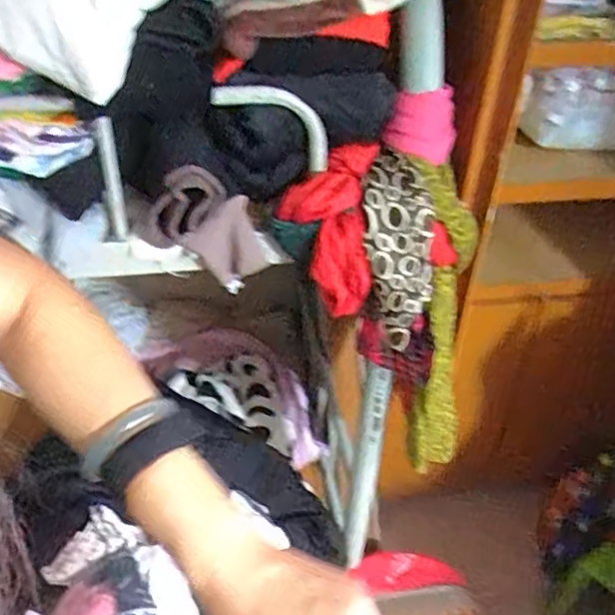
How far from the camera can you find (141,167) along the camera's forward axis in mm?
829

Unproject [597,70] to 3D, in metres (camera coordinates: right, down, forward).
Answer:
(0.529, -0.432, 1.155)

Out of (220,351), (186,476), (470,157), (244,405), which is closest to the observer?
(186,476)

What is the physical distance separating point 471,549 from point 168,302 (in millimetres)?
1111

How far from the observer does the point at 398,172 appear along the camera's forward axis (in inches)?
28.78

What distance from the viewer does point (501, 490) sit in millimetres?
1777

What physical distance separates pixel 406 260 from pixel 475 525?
128.6 centimetres

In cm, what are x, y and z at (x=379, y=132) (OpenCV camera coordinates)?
(8.8, -21.4, 77.2)

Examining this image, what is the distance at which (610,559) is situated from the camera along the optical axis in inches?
58.51

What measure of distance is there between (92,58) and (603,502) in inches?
60.98

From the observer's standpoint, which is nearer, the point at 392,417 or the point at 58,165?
the point at 58,165

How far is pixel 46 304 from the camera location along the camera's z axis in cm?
41.2

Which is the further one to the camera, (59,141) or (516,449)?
(516,449)

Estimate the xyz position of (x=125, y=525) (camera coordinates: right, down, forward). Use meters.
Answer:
(-0.354, 0.424, 1.232)

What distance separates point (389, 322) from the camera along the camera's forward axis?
79.0 centimetres

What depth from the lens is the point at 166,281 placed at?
1.78m

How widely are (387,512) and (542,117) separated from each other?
1223mm

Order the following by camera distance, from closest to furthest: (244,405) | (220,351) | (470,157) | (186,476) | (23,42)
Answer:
(186,476) < (23,42) < (470,157) < (244,405) < (220,351)

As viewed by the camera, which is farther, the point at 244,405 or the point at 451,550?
the point at 451,550

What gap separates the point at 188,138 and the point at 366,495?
27.78 inches

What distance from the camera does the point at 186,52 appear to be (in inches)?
27.10

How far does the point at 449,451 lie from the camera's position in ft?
3.36

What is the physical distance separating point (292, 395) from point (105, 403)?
3.907 ft
